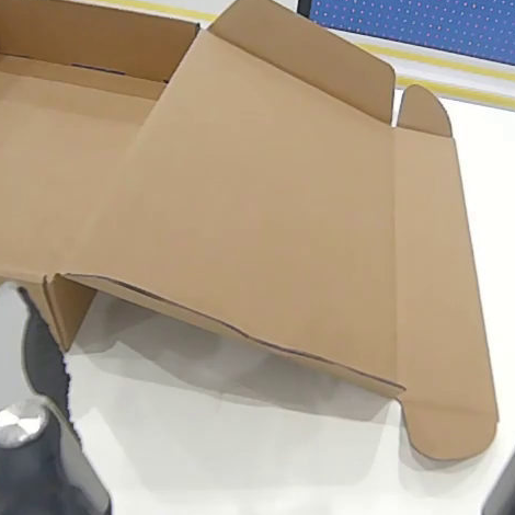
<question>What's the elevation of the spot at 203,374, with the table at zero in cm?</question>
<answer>0.0 centimetres</answer>
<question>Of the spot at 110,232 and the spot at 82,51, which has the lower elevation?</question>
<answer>the spot at 82,51</answer>
